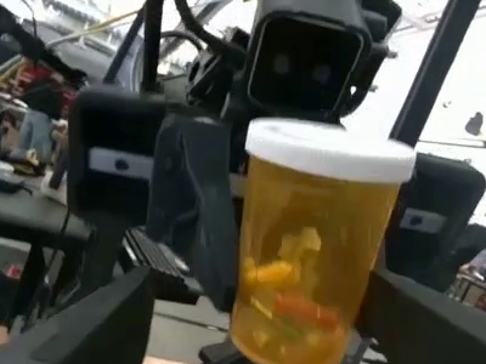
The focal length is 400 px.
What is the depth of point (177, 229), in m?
0.16
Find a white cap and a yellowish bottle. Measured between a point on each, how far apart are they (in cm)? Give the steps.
White cap: pixel (311, 147), depth ≈ 8.4 cm
Yellowish bottle: pixel (327, 176), depth ≈ 8.5 cm
Gap in the image plane ≈ 0.7 cm
Depth gap = 8.5 − 8.4 = 0.1 cm
Distance = √(gap in the image plane² + depth gap²) = √(0.7² + 0.1²) = 0.7 cm
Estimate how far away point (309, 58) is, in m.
0.17
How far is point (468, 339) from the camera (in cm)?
6.8
